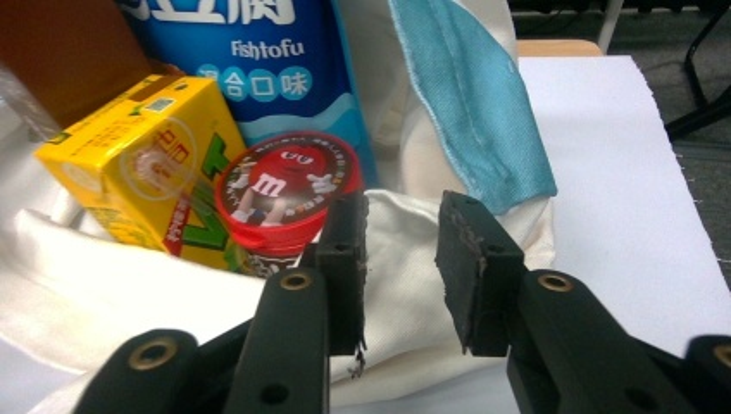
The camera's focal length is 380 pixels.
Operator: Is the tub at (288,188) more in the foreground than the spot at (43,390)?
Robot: Yep
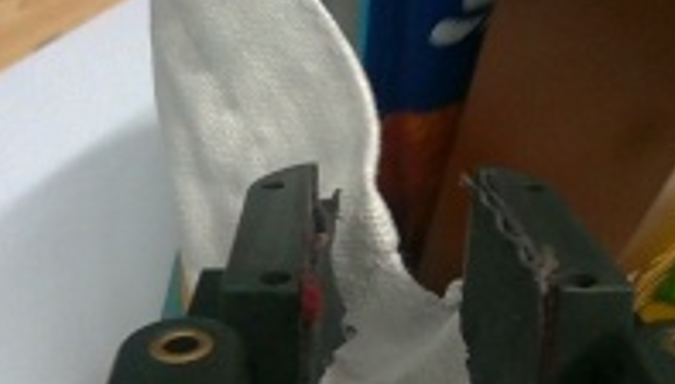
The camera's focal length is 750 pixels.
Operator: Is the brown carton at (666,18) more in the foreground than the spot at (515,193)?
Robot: Nope
